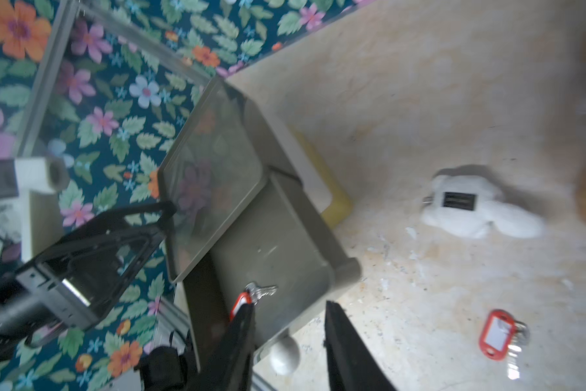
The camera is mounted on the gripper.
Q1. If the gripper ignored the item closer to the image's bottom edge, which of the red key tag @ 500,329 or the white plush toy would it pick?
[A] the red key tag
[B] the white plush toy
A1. B

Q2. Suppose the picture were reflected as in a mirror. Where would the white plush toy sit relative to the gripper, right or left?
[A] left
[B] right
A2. A

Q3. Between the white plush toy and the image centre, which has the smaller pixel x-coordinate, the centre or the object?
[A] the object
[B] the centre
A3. B

